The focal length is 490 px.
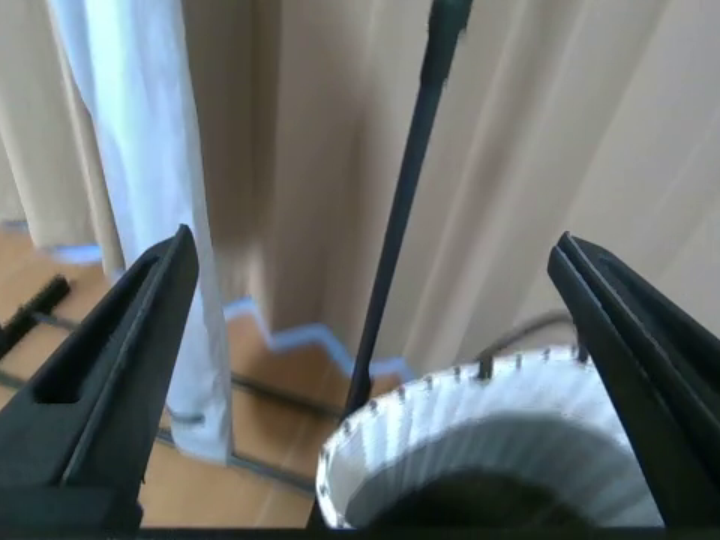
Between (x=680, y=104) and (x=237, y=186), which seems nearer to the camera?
(x=680, y=104)

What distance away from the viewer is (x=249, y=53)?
2.433ft

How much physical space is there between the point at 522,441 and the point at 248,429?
0.504 meters

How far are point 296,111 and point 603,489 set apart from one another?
70.2 centimetres

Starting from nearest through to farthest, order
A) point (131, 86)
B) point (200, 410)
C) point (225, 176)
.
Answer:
point (131, 86) < point (200, 410) < point (225, 176)

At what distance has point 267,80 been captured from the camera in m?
0.711

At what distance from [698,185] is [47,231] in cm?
117.3

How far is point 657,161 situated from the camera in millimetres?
691

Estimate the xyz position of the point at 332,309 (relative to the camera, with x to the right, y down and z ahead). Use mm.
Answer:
(-61, 88, 1066)

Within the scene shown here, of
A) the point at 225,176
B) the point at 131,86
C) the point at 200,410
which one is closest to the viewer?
the point at 131,86

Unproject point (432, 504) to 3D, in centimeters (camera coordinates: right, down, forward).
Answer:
(11.1, 36.0, 74.9)

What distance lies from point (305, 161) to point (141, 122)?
0.463m

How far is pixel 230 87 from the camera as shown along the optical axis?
77.7 centimetres

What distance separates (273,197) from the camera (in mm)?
816

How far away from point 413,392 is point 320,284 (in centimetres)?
53.8

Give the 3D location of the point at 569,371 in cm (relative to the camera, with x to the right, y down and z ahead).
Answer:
(24.6, 11.9, 58.1)

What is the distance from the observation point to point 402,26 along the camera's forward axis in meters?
0.643

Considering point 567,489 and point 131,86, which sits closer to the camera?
point 131,86

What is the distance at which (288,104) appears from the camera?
70.4 cm

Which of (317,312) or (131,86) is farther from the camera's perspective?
(317,312)

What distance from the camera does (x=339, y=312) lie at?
1066mm

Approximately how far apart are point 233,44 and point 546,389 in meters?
0.655

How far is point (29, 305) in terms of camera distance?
974mm
